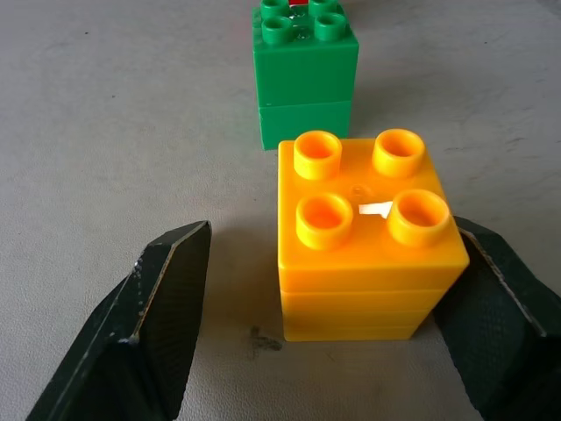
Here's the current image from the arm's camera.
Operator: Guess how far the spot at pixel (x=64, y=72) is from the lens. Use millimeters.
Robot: 167
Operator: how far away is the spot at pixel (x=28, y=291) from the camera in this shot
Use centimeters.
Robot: 9.5
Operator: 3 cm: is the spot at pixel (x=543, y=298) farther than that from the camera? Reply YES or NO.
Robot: YES
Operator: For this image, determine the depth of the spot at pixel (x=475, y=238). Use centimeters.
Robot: 7.5
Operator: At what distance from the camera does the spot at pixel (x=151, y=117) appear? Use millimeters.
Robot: 140
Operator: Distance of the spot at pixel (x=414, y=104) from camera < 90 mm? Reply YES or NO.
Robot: NO
